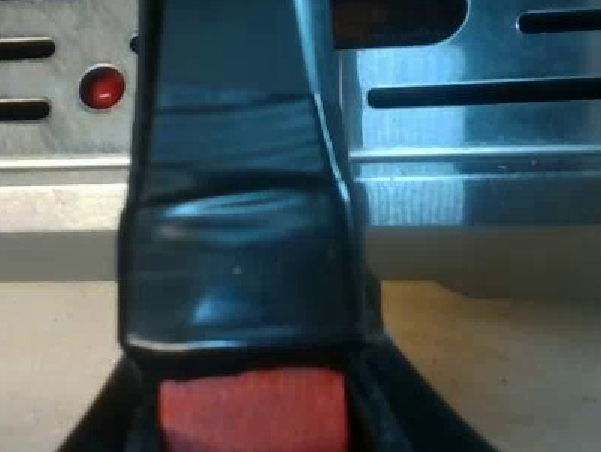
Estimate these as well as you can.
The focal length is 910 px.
**Question:** From this photo, how wide is the small red button?
**Answer:** 1.1 cm wide.

